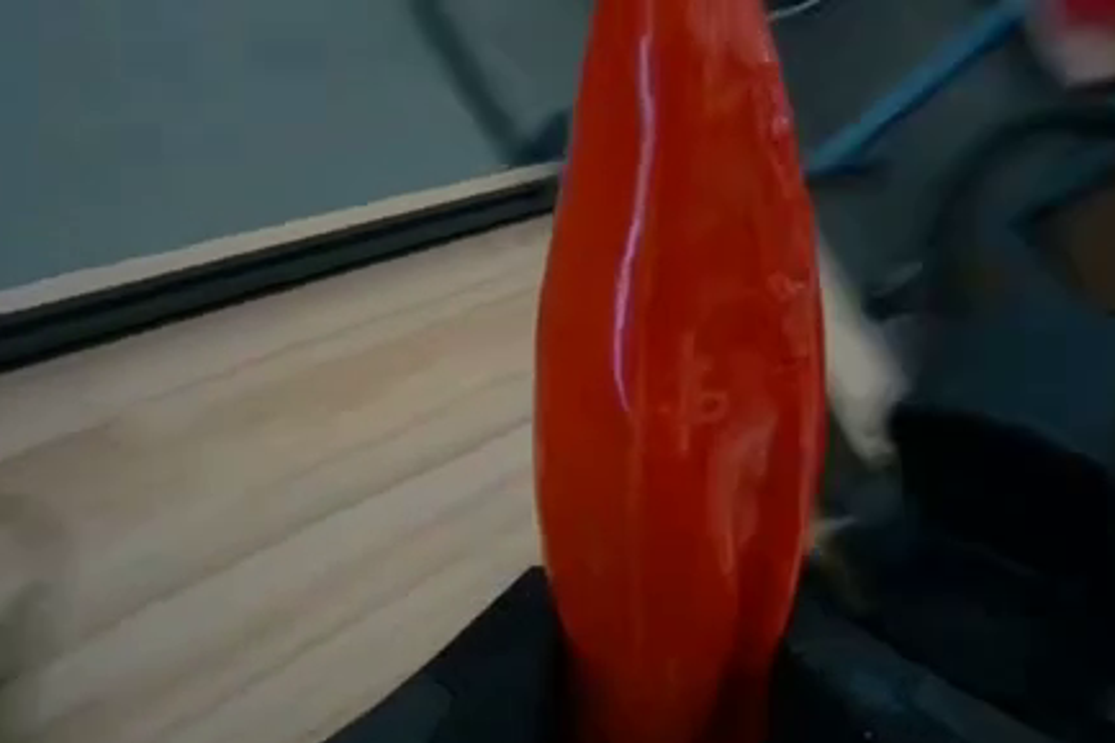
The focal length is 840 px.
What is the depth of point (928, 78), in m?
2.073
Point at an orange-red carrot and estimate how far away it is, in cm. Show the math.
Location: (679, 386)
Edge pixels: (538, 462), (820, 462)
Size in the image = 820 - 538 = 282 px
True size: about 2.7 cm
Depth = focal length * true size / size in the image = 840 * 2.7 / 282 = 8.0 cm
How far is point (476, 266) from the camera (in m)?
0.565
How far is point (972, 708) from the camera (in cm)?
6.9
